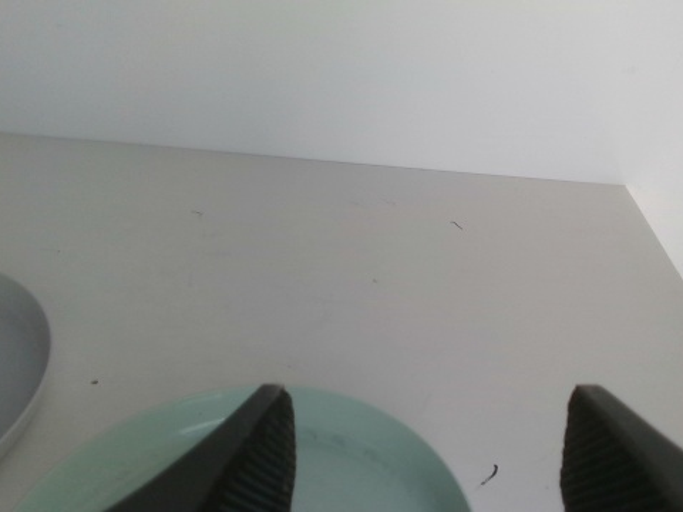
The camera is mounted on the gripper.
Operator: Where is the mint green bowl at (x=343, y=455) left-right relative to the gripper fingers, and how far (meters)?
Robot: 0.035 m to the left
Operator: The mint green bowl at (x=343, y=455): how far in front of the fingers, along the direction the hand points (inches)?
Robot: approx. 6.3 in
